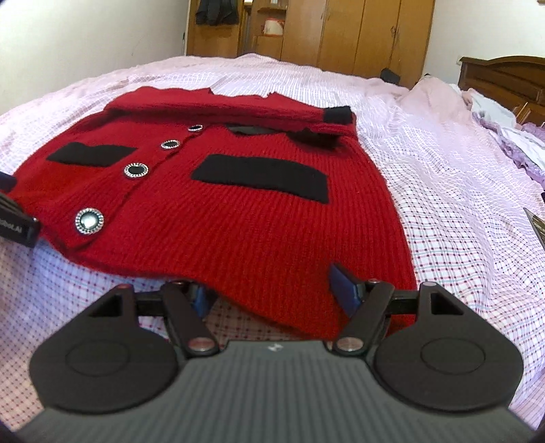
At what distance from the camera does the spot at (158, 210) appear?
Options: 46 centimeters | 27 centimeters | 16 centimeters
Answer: 16 centimeters
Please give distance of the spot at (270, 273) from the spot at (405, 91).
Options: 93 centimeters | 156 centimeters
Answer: 156 centimeters
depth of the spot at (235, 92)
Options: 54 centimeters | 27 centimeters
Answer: 54 centimeters
